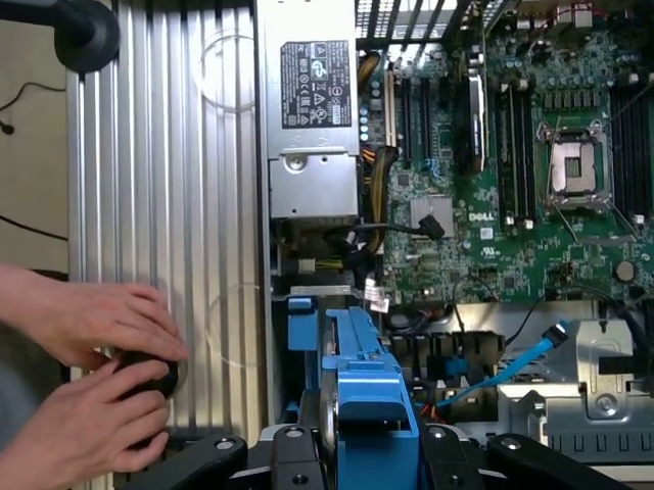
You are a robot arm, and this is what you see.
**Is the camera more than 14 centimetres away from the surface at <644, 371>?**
yes

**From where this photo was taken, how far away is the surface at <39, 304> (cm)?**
Seen from the camera, the surface at <39, 304> lies at a depth of 37.4 centimetres.

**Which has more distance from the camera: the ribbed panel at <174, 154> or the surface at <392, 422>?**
Ranking the surface at <392, 422> and the ribbed panel at <174, 154> by depth, the farther comes out as the ribbed panel at <174, 154>.

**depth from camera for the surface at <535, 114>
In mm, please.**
The distance between the lens and the surface at <535, 114> is 435 millimetres.

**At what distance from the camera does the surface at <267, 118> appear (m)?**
Along the camera's viewing axis, the surface at <267, 118> is 0.291 metres out.

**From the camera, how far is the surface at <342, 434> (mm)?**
The distance between the lens and the surface at <342, 434> is 98 millimetres.

